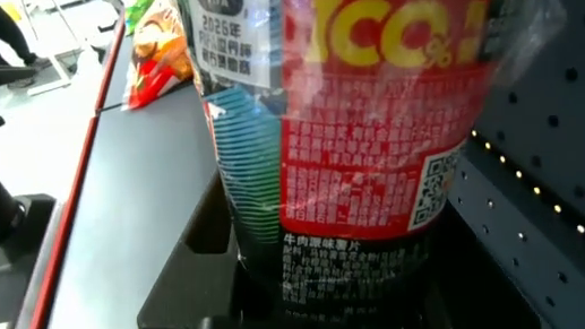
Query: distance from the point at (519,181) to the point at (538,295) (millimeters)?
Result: Roughly 64 mm
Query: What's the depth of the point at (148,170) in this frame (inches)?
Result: Roughly 13.7 in
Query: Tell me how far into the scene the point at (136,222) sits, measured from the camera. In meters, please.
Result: Roughly 0.302 m
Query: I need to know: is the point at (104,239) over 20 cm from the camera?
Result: Yes
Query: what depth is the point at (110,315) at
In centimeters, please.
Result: Roughly 24.6 cm
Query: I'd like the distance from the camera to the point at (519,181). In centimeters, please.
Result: Roughly 21.3 cm
